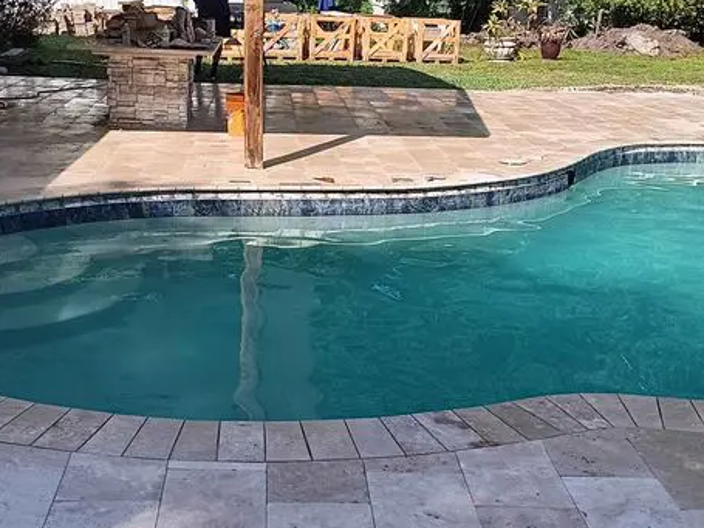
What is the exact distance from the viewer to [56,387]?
490 centimetres

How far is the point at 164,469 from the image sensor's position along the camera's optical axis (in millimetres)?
3297

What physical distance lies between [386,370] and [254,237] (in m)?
2.14

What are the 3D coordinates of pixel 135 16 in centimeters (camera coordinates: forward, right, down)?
(941, -192, -219)

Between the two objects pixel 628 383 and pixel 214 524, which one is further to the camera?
pixel 628 383

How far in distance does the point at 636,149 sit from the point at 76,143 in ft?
15.7

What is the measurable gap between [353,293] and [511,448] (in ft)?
9.44

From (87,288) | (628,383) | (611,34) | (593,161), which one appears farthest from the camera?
(611,34)

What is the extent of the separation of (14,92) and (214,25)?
7.79 ft

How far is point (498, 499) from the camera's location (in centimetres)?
320

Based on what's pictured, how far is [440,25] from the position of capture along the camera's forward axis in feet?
51.6

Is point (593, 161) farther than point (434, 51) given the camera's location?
No

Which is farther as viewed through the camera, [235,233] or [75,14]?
[75,14]

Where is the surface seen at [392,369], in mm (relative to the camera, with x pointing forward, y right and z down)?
(5291, 199, 523)

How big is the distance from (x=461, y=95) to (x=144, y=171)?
5778 mm

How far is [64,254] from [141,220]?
0.68 meters

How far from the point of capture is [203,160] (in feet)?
26.6

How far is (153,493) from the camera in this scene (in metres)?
3.15

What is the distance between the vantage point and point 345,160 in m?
8.29

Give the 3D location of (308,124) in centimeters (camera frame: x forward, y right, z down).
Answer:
(993, -41, -130)

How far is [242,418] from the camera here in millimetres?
4666

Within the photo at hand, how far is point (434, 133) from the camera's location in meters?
9.68

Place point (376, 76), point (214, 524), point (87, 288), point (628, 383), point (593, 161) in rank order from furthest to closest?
point (376, 76) > point (593, 161) > point (87, 288) > point (628, 383) > point (214, 524)
